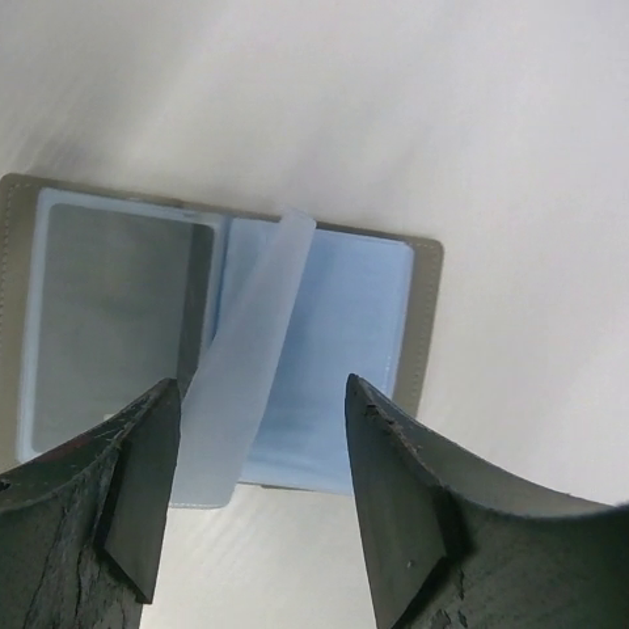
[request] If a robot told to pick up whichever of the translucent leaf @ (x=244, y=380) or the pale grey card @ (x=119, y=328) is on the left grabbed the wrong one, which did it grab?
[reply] the translucent leaf
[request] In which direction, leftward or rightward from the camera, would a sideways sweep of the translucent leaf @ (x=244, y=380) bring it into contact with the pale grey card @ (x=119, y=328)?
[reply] leftward
